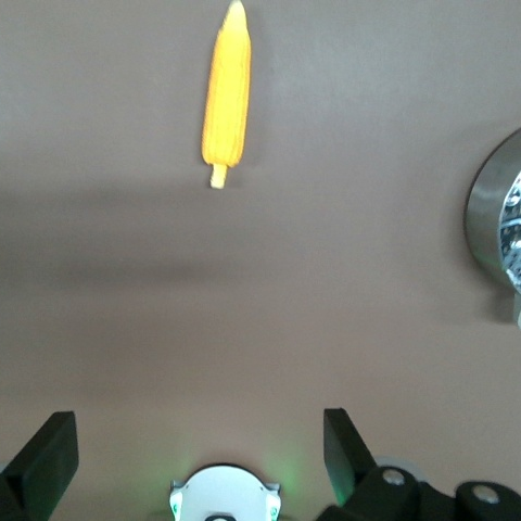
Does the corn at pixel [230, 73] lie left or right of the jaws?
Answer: right
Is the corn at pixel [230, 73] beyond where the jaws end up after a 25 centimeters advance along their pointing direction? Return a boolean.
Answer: true
